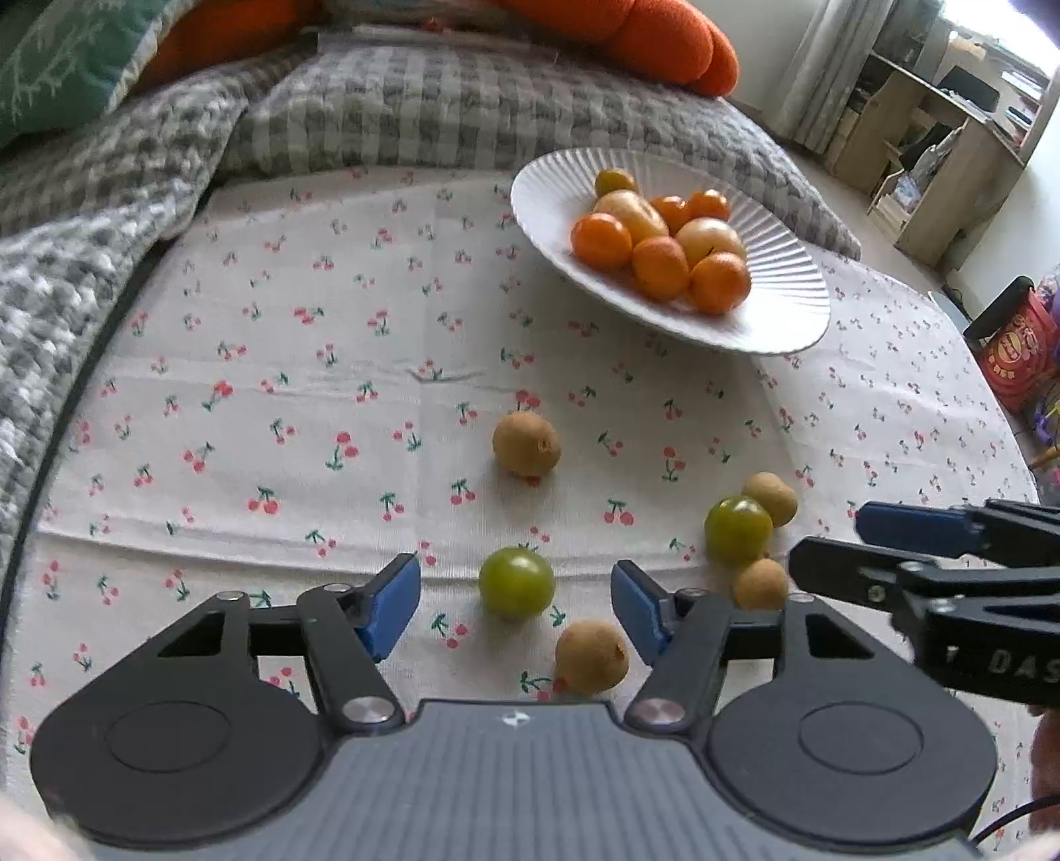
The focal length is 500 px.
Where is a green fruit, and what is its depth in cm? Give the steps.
Position in the image: (517, 581)
Edge pixels: (478, 583), (554, 583)
Span in pixels = 554 - 478 = 76 px
Real span: about 2.7 cm
Distance = focal length * real span / span in pixels = 500 * 2.7 / 76 = 17.8 cm
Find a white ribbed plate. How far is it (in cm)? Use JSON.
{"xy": [786, 312], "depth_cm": 26.4}
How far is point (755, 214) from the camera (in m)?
0.311
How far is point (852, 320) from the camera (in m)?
0.345
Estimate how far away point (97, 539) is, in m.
0.161
